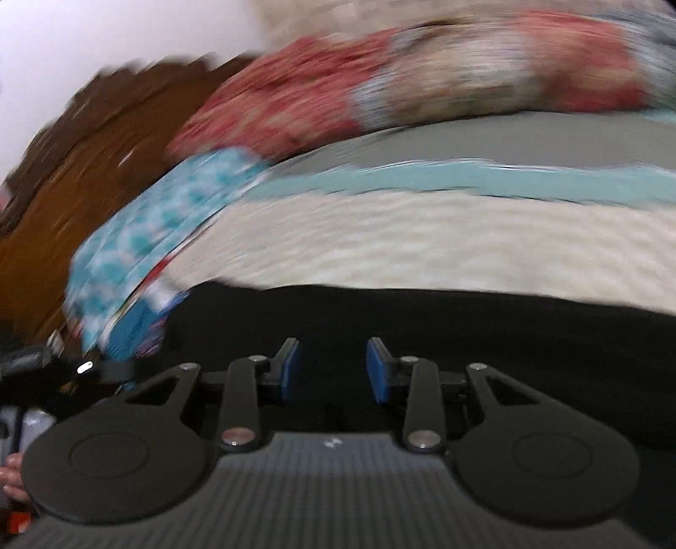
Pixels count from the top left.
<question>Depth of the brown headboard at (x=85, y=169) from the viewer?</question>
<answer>~747 millimeters</answer>
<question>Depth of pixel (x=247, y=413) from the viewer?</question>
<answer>~64 millimeters</answer>
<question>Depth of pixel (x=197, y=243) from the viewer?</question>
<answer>~645 millimeters</answer>
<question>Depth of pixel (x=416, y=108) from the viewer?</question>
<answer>~548 millimeters</answer>
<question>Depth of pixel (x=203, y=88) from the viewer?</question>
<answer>~1008 millimeters</answer>
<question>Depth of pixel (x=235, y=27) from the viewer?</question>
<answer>~1071 millimeters</answer>
